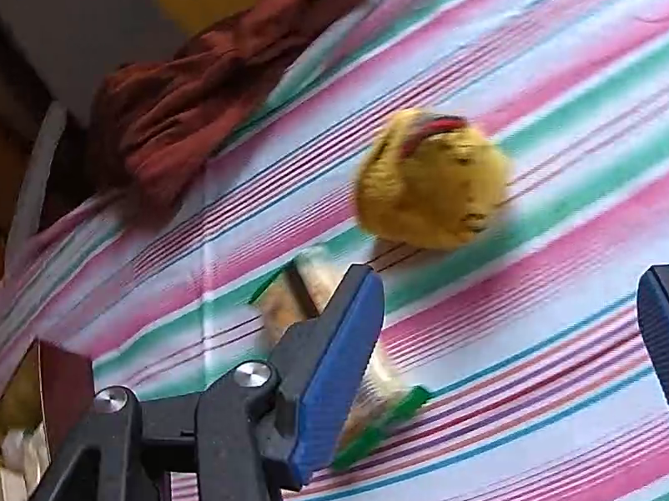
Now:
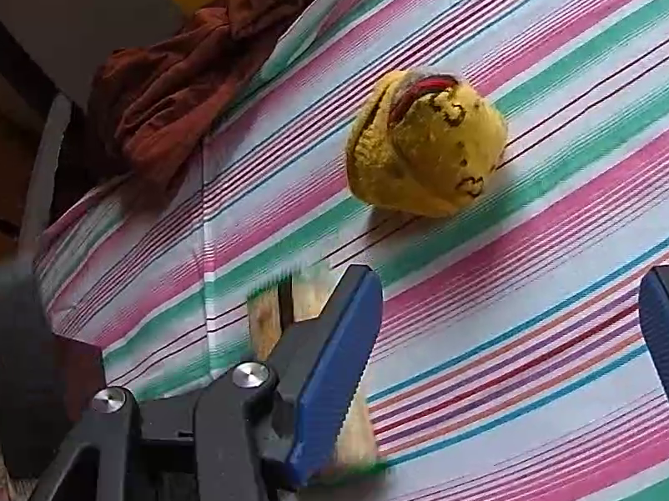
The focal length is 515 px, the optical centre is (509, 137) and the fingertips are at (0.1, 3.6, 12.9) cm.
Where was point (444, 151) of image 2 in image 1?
[450, 188]
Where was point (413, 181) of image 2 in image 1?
[418, 215]
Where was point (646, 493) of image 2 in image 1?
out of view
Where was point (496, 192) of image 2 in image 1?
[499, 229]
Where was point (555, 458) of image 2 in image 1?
[550, 479]
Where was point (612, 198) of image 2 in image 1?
[609, 238]
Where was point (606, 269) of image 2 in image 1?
[602, 303]
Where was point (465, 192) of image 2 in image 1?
[469, 227]
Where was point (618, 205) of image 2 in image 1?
[614, 244]
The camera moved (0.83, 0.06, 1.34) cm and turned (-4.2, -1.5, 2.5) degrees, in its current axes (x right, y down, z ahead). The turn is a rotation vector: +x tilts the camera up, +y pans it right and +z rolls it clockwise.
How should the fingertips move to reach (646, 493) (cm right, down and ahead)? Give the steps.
Same point in image 1: out of view, so can't triangulate
Depth ≈ 14.0 cm
Right of the camera ≈ 4.7 cm
Down from the camera ≈ 12.2 cm
Offset = (right, down, depth) − fingertips = (4.7, 12.2, 14.0) − (0.1, 3.6, 12.9) = (4.6, 8.6, 1.1) cm
Between the fingers? no
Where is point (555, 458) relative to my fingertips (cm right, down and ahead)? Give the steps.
Same point in image 1: (550, 479)
Lens distortion: too large to triangulate
Depth ≈ 15.9 cm
Right of the camera ≈ 1.7 cm
Down from the camera ≈ 11.6 cm
Offset = (right, down, depth) − fingertips = (1.7, 11.6, 15.9) − (0.1, 3.6, 12.9) = (1.6, 8.0, 3.0) cm
Between the fingers? no
